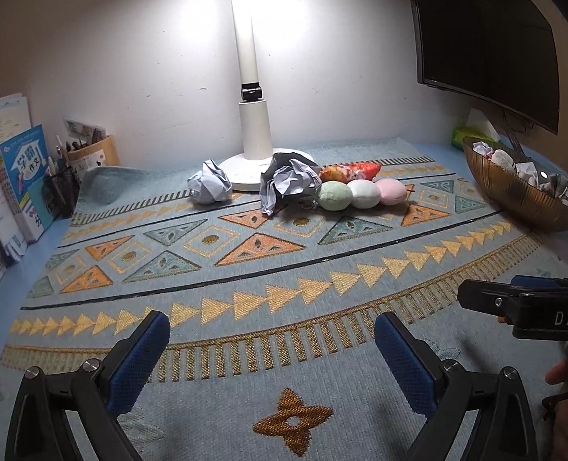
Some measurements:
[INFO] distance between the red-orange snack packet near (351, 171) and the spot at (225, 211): 16.1 cm
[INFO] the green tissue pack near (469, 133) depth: 47.0 cm
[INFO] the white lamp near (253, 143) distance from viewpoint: 38.2 cm
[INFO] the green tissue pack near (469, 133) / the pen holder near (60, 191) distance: 94.1 cm
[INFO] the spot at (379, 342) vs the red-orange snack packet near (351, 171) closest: The spot at (379, 342)
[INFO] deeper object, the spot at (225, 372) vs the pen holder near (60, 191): The pen holder near (60, 191)
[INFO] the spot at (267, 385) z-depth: 12.6 cm
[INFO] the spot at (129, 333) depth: 15.5 cm
